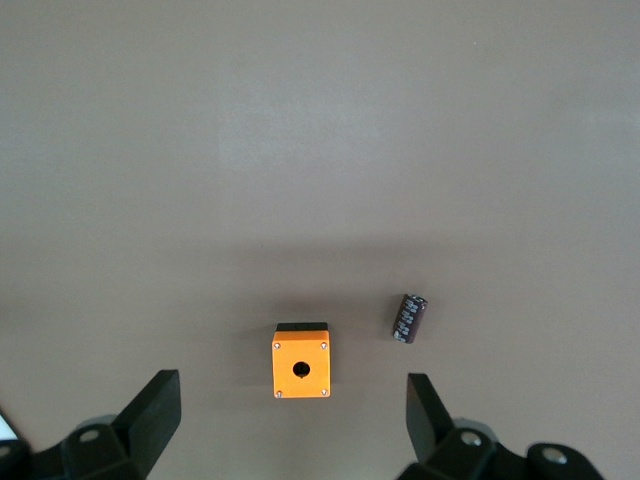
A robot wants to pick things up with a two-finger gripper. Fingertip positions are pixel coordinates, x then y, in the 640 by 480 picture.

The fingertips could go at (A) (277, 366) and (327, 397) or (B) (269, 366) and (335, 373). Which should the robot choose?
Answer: B

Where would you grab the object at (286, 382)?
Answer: [[268, 359], [336, 356]]

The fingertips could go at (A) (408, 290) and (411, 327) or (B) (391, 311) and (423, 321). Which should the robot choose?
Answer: B

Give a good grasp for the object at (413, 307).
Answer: [[402, 346], [419, 286]]

